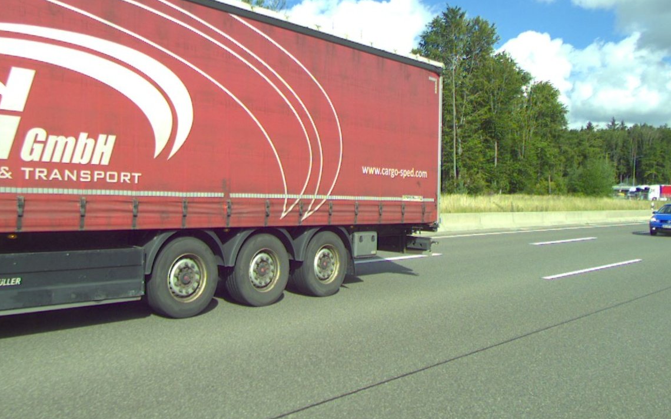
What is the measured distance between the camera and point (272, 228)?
882 cm

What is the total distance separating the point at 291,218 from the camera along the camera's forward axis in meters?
8.29

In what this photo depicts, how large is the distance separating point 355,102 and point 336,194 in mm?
1462

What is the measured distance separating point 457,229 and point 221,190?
2030 cm

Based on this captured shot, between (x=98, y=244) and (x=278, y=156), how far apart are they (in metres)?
2.74

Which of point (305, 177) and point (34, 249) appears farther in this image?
point (305, 177)

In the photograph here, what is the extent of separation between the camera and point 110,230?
21.7 feet

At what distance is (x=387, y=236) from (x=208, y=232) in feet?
11.3

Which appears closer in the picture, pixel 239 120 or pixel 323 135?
pixel 239 120

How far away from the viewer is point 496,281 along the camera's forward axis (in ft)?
36.4

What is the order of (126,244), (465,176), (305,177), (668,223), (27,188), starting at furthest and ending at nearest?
(465,176), (668,223), (305,177), (126,244), (27,188)

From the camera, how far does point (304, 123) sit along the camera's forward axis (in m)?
8.43

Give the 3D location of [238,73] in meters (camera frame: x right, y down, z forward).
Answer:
(-1.26, -1.71, 7.51)

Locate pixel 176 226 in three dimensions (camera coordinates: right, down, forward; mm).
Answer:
(-1989, 213, 7153)

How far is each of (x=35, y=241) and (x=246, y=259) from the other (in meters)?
2.84

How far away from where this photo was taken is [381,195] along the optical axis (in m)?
9.94

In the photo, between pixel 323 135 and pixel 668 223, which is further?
pixel 668 223

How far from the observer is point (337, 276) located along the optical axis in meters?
9.33

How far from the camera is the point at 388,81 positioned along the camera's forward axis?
32.8 ft

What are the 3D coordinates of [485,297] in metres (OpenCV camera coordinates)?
(2.21, 1.27, 9.26)

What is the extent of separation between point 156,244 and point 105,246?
27.7 inches

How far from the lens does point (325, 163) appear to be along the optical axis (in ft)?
29.0

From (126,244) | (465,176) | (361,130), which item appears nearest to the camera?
(126,244)
